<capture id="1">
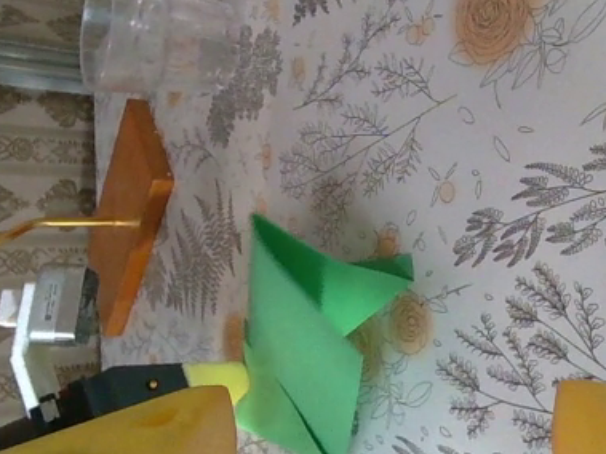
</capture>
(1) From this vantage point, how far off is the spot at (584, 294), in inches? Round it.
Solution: approx. 8 inches
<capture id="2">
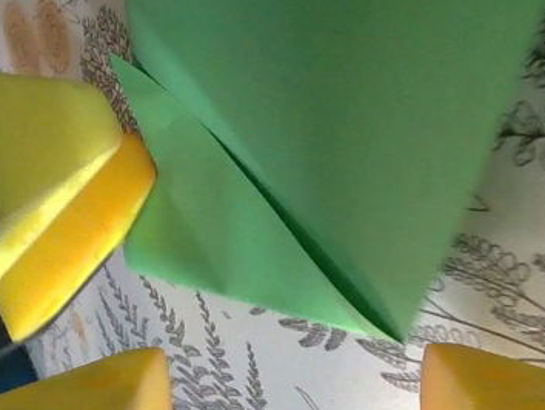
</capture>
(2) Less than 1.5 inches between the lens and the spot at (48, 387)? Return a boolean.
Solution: false
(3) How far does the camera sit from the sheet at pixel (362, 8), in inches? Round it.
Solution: approx. 4 inches
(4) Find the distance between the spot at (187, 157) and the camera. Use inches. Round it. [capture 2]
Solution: approx. 6 inches
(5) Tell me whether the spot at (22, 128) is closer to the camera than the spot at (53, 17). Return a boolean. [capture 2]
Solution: true
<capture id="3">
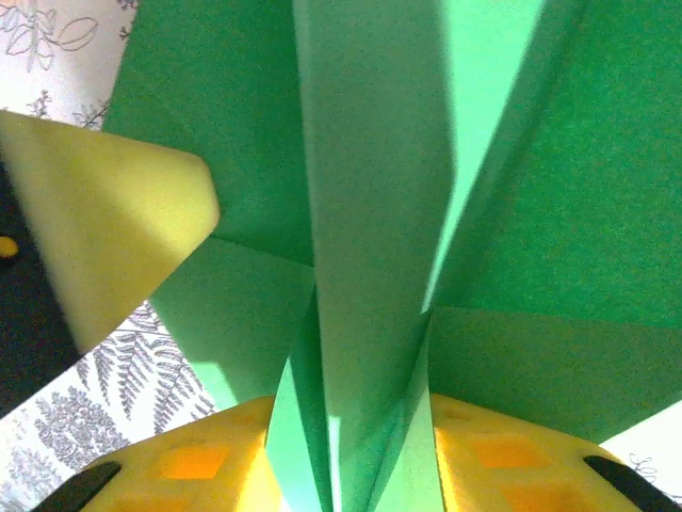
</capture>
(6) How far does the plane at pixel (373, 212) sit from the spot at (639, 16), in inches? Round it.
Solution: approx. 2 inches
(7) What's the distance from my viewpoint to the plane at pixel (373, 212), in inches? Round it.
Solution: approx. 3 inches
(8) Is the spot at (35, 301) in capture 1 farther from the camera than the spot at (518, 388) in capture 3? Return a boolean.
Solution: true
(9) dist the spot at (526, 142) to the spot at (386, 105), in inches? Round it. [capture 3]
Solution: approx. 1 inch
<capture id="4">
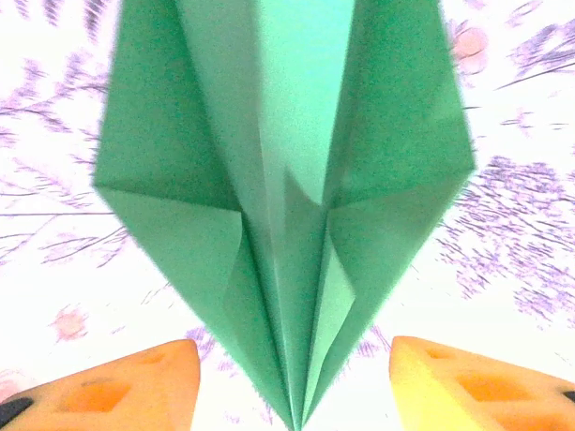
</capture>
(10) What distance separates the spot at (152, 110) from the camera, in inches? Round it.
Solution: approx. 5 inches
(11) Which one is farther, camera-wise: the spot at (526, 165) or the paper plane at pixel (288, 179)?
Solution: the spot at (526, 165)
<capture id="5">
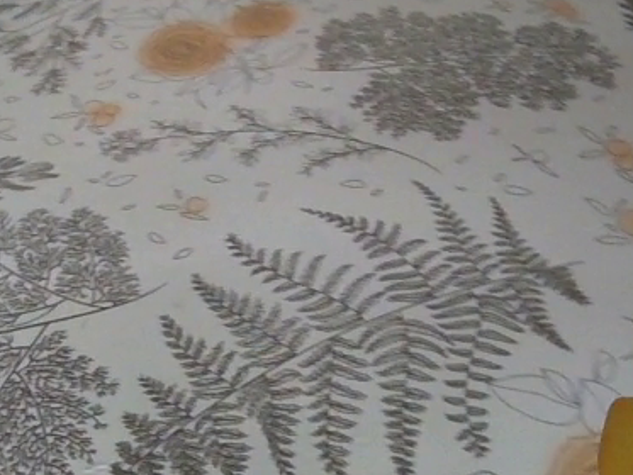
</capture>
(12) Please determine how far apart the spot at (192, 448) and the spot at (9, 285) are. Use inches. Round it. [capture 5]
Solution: approx. 3 inches
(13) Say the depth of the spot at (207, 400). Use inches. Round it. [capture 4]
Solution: approx. 7 inches
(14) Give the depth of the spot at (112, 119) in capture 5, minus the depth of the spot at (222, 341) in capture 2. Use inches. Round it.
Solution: 4 inches
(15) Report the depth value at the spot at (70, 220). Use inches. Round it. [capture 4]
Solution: approx. 6 inches
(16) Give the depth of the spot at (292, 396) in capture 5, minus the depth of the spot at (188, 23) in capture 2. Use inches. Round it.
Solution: 3 inches
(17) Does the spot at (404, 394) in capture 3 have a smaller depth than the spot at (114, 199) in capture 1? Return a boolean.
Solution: true
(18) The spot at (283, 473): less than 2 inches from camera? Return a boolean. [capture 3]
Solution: false
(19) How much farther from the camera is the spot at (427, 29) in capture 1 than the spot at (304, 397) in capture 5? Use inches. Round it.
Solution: 3 inches
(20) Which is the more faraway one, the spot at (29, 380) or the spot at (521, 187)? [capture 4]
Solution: the spot at (29, 380)
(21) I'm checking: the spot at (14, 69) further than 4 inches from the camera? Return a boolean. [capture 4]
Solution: true
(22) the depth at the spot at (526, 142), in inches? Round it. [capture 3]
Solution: approx. 3 inches
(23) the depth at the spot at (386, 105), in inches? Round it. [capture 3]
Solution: approx. 3 inches
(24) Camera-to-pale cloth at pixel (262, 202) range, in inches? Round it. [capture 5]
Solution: approx. 10 inches
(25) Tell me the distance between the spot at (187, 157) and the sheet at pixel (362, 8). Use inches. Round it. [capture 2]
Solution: approx. 3 inches
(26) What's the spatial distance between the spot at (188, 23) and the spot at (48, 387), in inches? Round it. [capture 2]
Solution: approx. 3 inches
